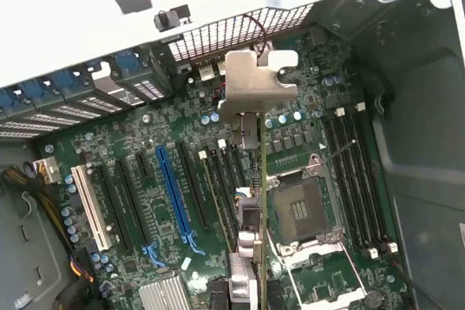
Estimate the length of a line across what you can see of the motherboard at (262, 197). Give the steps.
Actual size ≈ 31.7 cm
Opposite edges: (76, 245), (380, 168)
Size in pixels = √((380 − 76)² + (245 − 168)²) = 314 px
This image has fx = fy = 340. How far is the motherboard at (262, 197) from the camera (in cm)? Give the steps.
Distance = focal length × actual size ÷ size in pixels = 340 × 31.7 ÷ 314 = 34.3 cm
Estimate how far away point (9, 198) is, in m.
0.282
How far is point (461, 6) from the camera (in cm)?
18.4
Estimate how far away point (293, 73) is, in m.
0.330
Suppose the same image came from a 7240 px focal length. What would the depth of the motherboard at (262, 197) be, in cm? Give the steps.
Distance = focal length × actual size ÷ size in pixels = 7240 × 31.7 ÷ 314 = 730.9 cm
